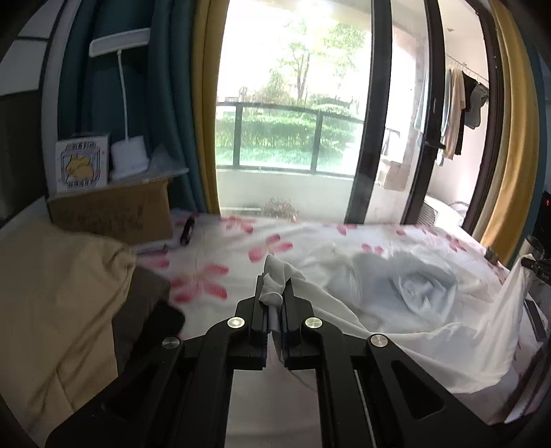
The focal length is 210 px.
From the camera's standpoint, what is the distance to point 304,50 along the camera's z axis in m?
0.458

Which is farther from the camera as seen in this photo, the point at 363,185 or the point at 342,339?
the point at 363,185

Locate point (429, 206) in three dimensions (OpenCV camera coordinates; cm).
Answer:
(177.9, -23.7, 192.3)

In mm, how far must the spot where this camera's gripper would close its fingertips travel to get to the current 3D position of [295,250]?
325

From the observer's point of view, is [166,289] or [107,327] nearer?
[107,327]

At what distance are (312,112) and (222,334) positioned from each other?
63.9 centimetres

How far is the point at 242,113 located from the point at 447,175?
2606mm

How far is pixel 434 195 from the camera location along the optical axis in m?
2.074

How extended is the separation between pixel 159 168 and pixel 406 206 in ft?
2.664

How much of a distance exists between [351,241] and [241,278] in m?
0.299

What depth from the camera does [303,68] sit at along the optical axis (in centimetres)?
48.9

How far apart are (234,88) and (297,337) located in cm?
62.5

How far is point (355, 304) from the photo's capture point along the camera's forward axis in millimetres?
308

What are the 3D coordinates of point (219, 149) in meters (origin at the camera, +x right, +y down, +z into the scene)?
(-0.160, -0.234, 0.597)

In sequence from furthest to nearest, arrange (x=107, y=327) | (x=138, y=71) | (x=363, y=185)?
(x=363, y=185)
(x=138, y=71)
(x=107, y=327)

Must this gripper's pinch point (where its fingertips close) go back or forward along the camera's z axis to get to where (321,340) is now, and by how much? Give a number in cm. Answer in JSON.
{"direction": "back", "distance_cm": 6.4}

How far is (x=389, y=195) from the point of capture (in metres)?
0.683

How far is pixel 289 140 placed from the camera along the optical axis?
0.606 meters

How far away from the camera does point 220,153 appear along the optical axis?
23.81 inches

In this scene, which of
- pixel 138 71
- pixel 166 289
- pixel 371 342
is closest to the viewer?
pixel 371 342

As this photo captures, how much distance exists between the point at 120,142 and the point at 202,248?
355 mm

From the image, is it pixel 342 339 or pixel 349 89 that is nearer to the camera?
pixel 342 339

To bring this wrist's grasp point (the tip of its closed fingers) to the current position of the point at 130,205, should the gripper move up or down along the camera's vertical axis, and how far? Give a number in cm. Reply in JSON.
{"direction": "up", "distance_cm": 7.5}

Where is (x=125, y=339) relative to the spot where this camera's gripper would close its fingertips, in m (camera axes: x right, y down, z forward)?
(-0.170, 0.095, 0.045)

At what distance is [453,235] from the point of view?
0.579 metres

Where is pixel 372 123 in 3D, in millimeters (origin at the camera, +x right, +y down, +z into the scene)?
(312, -322, 552)

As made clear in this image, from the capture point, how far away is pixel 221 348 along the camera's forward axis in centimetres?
6.1
